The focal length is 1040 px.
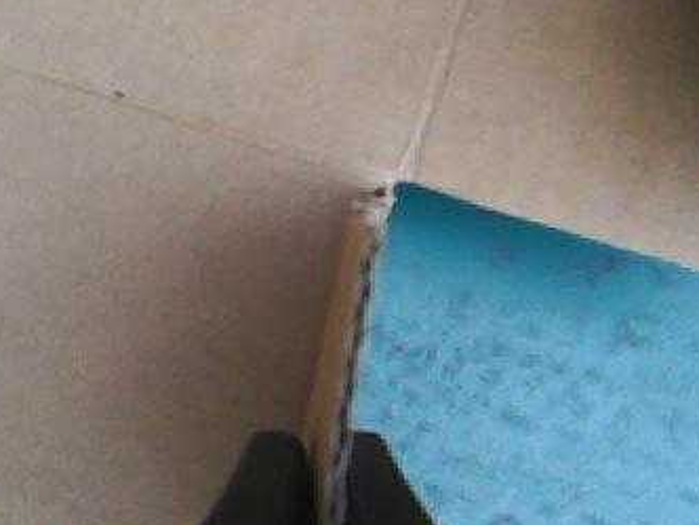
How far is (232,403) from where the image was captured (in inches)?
7.47

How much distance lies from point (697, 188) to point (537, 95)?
38 mm

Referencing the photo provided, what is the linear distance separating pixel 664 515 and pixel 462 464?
1.66 inches

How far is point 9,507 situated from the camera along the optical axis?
18.4 centimetres

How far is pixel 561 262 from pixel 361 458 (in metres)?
0.105

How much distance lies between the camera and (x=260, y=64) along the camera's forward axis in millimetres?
193

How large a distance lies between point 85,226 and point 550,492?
0.333 feet

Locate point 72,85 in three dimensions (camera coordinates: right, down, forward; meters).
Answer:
(-0.050, -0.032, 0.187)

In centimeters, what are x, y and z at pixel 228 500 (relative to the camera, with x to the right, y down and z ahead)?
(-1.2, 2.3, 10.0)

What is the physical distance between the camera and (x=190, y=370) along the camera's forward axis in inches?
7.44

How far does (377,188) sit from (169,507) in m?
0.070

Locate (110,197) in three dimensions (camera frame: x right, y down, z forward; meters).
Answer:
(-0.043, -0.012, 0.187)

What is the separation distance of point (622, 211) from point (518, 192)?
22mm

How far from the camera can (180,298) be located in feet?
0.620

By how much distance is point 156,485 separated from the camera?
18.8 cm

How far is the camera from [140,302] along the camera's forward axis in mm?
188

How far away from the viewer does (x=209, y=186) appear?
19.0 cm

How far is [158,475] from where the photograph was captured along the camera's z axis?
188mm
